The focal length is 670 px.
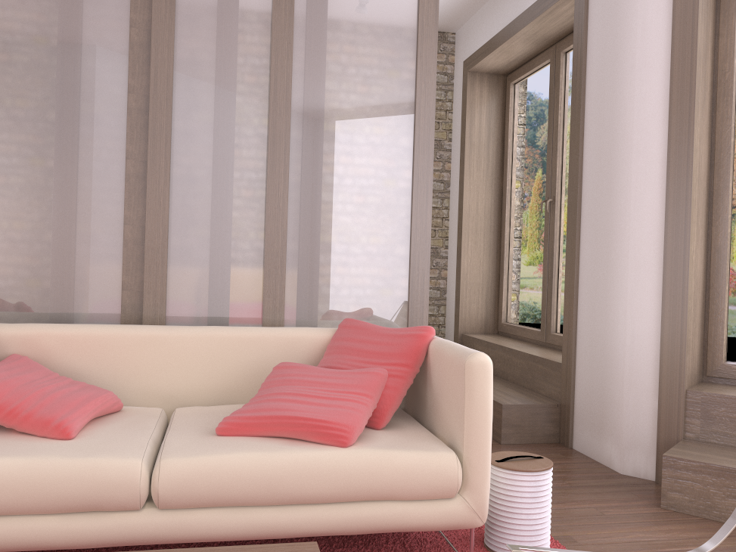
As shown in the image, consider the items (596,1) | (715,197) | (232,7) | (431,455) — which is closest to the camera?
(431,455)

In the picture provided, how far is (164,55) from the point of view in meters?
3.03

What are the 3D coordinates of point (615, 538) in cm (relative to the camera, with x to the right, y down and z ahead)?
(97, 103, 263)

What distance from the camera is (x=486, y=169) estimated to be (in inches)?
231

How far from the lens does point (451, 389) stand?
2371 millimetres

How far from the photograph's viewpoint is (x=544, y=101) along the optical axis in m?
5.19

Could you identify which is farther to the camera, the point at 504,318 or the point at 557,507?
the point at 504,318

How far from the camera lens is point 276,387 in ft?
8.17

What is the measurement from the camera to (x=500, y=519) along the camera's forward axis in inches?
94.3

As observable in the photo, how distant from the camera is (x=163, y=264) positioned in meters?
3.05

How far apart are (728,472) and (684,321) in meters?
0.76

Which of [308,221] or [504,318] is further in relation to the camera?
[504,318]

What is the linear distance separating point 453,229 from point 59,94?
12.6ft

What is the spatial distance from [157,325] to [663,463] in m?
2.29

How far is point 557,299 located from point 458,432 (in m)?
2.83

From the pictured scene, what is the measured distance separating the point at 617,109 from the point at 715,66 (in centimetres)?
55

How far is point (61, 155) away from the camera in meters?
3.00

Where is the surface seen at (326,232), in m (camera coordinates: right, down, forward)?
(-0.20, -0.21, 3.17)

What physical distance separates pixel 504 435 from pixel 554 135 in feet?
7.46

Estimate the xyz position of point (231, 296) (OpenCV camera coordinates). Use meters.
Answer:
(-0.64, 0.09, 3.13)

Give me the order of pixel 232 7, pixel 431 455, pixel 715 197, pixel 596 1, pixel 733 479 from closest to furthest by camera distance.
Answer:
pixel 431 455 < pixel 733 479 < pixel 232 7 < pixel 715 197 < pixel 596 1

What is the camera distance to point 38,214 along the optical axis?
298 centimetres
